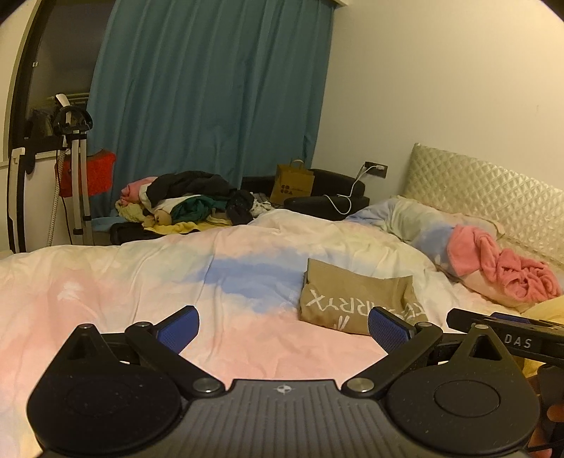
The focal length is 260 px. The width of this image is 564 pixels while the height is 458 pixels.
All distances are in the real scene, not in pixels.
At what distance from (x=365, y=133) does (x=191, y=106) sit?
49.42 inches

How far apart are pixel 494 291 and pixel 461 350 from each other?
0.78 m

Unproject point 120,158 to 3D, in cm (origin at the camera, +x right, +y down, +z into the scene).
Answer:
(-105.1, -54.8, 134.8)

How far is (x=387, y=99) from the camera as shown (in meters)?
1.55

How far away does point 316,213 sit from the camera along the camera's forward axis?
4.719ft

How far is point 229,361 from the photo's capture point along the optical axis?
0.37 meters

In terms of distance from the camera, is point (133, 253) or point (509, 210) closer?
point (133, 253)

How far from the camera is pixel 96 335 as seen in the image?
2.85 inches

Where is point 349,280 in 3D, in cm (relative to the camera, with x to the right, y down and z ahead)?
(14.0, 7.9, 58.2)

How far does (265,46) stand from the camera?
157.4 cm

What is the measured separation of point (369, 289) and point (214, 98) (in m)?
1.65

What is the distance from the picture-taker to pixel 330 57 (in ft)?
6.12

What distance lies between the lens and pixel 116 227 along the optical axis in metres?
1.19

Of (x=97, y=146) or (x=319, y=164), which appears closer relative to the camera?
(x=97, y=146)

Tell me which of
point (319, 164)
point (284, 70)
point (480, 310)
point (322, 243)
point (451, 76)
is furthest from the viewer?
point (319, 164)

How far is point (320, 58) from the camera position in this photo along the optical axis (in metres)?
1.85

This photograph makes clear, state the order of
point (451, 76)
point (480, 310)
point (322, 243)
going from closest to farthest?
point (480, 310), point (322, 243), point (451, 76)

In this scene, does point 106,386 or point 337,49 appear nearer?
point 106,386

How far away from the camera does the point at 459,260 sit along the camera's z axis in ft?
2.26

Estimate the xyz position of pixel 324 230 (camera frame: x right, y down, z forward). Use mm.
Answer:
(126, -50, 889)

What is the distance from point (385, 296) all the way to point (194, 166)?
5.122 feet

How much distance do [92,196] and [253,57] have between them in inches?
57.58

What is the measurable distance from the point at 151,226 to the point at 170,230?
123 mm
